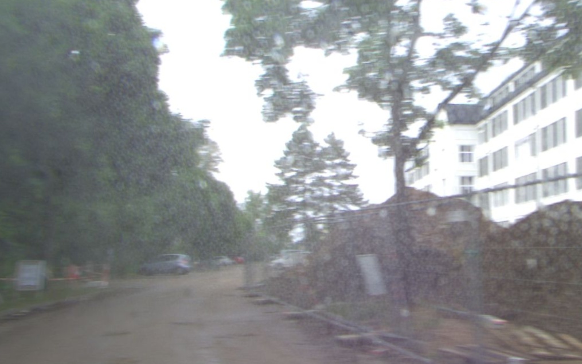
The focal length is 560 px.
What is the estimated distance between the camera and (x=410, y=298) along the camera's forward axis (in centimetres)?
1013

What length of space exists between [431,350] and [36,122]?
12995mm

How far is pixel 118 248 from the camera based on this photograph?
47.4 meters

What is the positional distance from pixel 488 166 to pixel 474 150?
524 cm

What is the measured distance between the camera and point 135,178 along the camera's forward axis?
22.4 m

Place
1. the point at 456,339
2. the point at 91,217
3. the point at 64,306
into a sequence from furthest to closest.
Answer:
the point at 91,217 > the point at 64,306 > the point at 456,339

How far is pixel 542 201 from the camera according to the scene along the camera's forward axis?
5126cm

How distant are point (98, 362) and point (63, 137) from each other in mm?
10173

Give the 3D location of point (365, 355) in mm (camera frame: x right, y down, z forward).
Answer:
(1034, 2319, 7652)

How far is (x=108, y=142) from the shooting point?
1847 cm

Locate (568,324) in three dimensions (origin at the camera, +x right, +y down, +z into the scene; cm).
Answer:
(463, 226, 866)

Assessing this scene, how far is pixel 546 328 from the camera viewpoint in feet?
29.0

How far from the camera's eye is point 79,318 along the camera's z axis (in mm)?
12925

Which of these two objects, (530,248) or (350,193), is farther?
(350,193)

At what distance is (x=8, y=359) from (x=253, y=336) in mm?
3458

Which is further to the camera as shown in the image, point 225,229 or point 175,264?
point 225,229

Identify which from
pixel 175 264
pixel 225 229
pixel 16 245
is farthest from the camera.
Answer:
pixel 225 229

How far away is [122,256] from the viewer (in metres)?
44.3

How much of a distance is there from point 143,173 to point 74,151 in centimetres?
275

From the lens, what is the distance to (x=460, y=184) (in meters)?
70.1

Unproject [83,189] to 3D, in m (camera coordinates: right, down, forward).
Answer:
(-6.80, 0.33, 20.38)

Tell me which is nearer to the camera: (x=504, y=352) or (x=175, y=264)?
(x=504, y=352)

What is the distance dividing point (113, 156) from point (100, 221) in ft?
60.5
